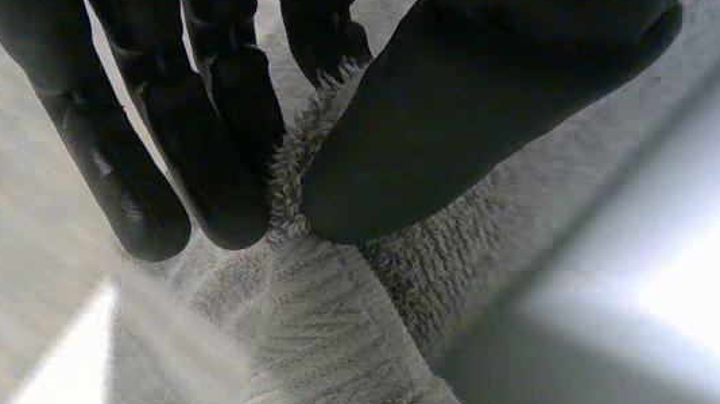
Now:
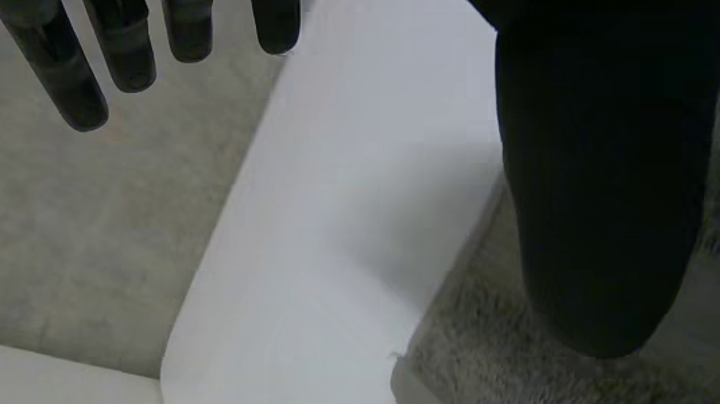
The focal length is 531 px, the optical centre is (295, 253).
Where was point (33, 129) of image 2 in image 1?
out of view
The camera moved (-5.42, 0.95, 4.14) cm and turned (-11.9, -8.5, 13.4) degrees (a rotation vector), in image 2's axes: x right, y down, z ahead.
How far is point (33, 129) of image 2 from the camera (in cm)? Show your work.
Same point in image 1: out of view, so can't triangulate
Estimated depth ≈ 52.6 cm
